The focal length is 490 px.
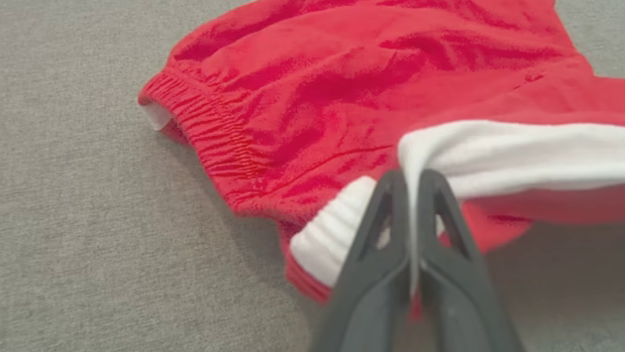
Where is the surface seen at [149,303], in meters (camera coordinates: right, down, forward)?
(-0.062, 0.050, 0.212)

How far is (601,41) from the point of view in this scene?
321 millimetres

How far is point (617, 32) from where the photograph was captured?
1.085ft

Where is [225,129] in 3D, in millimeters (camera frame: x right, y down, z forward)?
(-35, -20, 217)

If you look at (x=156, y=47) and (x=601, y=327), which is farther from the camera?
(x=156, y=47)

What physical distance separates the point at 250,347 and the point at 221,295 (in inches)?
0.98

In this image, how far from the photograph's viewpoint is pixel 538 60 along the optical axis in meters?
0.253

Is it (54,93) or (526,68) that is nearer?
(526,68)

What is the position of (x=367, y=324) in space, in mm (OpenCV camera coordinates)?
(8, 21, 69)

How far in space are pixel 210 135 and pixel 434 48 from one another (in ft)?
0.410

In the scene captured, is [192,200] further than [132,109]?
No

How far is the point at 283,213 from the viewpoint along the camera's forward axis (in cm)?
18.9

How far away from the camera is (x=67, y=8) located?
1.167ft

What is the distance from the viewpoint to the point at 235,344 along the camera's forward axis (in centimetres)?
20.2

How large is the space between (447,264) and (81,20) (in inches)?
13.15

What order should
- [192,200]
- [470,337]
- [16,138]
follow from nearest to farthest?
[470,337] → [192,200] → [16,138]

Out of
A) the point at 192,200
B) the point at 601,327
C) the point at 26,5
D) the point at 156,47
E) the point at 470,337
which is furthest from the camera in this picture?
the point at 26,5

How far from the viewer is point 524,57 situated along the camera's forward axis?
0.832 ft

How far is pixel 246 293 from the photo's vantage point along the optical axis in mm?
213

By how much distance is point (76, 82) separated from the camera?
0.295 m

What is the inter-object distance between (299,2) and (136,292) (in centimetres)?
18.1

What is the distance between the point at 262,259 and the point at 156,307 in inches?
1.71

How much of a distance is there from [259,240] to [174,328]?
47mm
